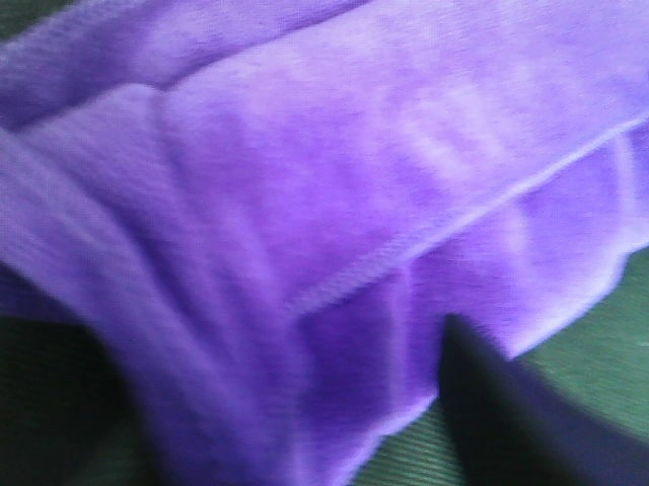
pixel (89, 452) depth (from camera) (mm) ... 66
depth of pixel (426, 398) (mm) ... 126
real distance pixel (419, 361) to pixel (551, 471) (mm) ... 65
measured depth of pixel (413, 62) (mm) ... 140
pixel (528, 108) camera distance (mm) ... 148
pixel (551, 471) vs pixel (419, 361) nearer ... pixel (551, 471)
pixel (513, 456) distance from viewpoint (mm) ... 72
